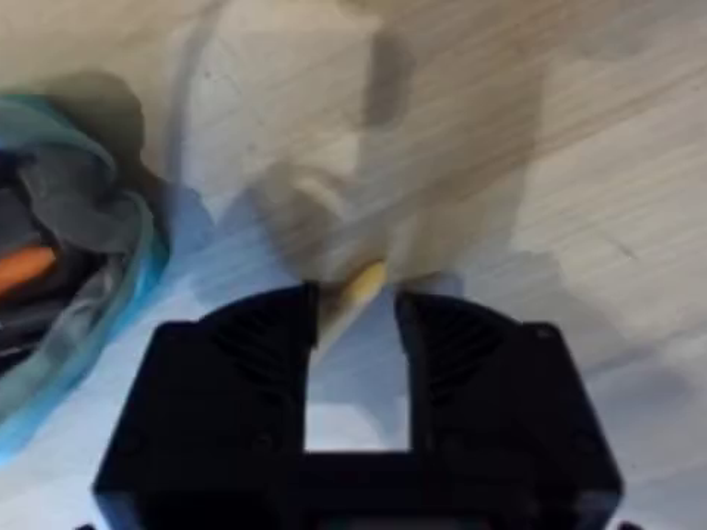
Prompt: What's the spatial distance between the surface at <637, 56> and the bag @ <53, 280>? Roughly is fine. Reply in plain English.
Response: That's roughly 21 centimetres.

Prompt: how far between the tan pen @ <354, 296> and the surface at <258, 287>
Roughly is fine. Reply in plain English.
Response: Best guess: 4 centimetres.

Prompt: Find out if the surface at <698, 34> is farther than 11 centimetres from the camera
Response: Yes.

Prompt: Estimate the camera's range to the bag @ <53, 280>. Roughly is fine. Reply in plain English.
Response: Around 19 centimetres.

